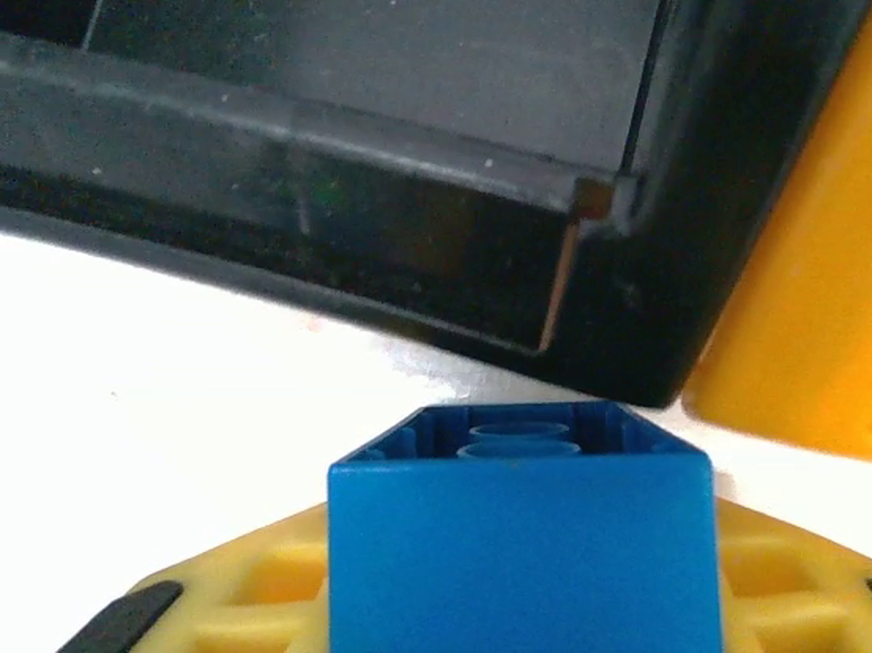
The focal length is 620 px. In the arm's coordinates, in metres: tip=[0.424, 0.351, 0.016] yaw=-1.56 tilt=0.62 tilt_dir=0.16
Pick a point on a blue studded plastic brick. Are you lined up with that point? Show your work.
Blue studded plastic brick: at (522, 543)
Going straight down, the gripper lands at: (509, 515)
Gap right in the image ≈ 0.006 m
Gap up in the image ≈ 0.008 m, ignoring height (the point only appears below the landing spot because of the viewpoint)
Image right, in the arm's axes = (cos(yaw), sin(yaw)) = (cos(-1.56), sin(-1.56)) = (0.011, -1.000)
Image up, in the arm's axes = (-sin(yaw), cos(yaw)) = (1.000, 0.011)
Move = gap right · image right + gap up · image up = 0.006 · (0.011, -1.000) + 0.008 · (1.000, 0.011) = (0.008, -0.006) m
Goal = tip + move = (0.424, 0.351) + (0.008, -0.006) = (0.432, 0.345) m
Distance to move = √(0.008² + (-0.006)²) = 0.010 m
Lined up (within 0.02 m)? 0.010 < 0.02, so yes
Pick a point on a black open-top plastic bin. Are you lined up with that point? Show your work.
Black open-top plastic bin: at (396, 196)
Going straight down, the gripper lands at: (509, 515)
Gap right in the image ≈ -0.007 m
Gap up in the image ≈ 0.038 m
Image right, in the arm's axes = (cos(yaw), sin(yaw)) = (cos(-1.56), sin(-1.56)) = (0.011, -1.000)
Image up, in the arm's axes = (-sin(yaw), cos(yaw)) = (1.000, 0.011)
Move = gap right · image right + gap up · image up = -0.007 · (0.011, -1.000) + 0.038 · (1.000, 0.011) = (0.038, 0.007) m
Goal = tip + move = (0.424, 0.351) + (0.038, 0.007) = (0.462, 0.358) m
Distance to move = √(0.038² + 0.007²) = 0.039 m
Lined up (within 0.02 m)? 0.039 ≥ 0.02, so no
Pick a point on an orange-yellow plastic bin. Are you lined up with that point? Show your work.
Orange-yellow plastic bin: at (836, 292)
Going straight down, the gripper lands at: (509, 515)
Gap right in the image ≈ 0.031 m
Gap up in the image ≈ 0.028 m
Image right, in the arm's axes = (cos(yaw), sin(yaw)) = (cos(-1.56), sin(-1.56)) = (0.011, -1.000)
Image up, in the arm's axes = (-sin(yaw), cos(yaw)) = (1.000, 0.011)
Move = gap right · image right + gap up · image up = 0.031 · (0.011, -1.000) + 0.028 · (1.000, 0.011) = (0.028, -0.031) m
Goal = tip + move = (0.424, 0.351) + (0.028, -0.031) = (0.452, 0.320) m
Distance to move = √(0.028² + (-0.031)²) = 0.042 m
Lined up (within 0.02 m)? 0.042 ≥ 0.02, so no
